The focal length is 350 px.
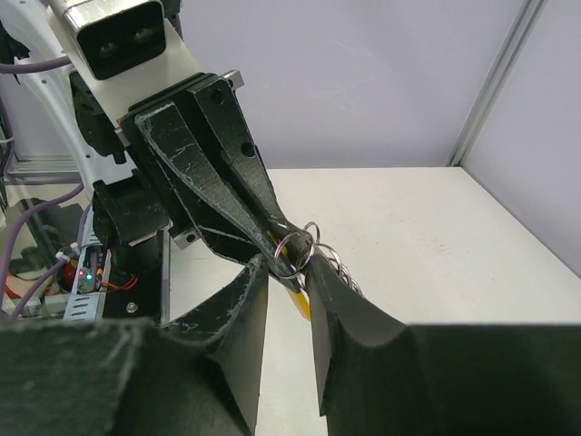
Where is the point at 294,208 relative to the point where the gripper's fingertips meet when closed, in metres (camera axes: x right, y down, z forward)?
(0.007, -0.040, 0.528)

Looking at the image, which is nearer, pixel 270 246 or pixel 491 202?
pixel 270 246

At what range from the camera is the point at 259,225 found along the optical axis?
7.63 inches

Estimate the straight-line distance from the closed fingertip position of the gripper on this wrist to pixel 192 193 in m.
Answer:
0.092

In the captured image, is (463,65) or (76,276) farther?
(463,65)

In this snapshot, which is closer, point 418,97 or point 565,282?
point 565,282

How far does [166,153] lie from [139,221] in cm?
26.5

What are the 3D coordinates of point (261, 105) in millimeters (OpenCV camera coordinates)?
(-62, -236, 728)

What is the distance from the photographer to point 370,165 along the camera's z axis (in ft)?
2.946

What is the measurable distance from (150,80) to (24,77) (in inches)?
13.61

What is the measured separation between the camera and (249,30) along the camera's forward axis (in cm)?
62.9

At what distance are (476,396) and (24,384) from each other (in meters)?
0.039

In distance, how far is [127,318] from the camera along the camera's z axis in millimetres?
445

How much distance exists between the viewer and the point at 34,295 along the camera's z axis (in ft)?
1.488

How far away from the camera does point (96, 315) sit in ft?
1.465

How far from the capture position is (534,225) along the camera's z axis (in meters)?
0.733

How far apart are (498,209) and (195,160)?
76.4cm

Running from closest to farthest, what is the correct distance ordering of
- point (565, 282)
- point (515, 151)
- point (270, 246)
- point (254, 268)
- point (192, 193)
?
1. point (254, 268)
2. point (270, 246)
3. point (192, 193)
4. point (565, 282)
5. point (515, 151)

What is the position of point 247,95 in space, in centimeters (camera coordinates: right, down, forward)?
(-8.9, -25.0, 70.7)

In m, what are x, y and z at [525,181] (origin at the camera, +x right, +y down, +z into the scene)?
(0.500, -0.084, 0.750)

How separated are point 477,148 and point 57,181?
36.79 inches

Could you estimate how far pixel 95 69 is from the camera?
171 mm

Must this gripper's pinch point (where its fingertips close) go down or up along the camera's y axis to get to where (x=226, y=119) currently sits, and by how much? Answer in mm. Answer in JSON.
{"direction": "up", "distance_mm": 73}

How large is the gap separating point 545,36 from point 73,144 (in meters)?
0.856

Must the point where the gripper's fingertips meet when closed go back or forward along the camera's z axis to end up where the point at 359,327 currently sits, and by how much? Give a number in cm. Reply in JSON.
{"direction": "back", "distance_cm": 7.3}

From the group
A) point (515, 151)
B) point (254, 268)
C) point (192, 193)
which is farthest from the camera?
point (515, 151)

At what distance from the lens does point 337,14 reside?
2.120 feet
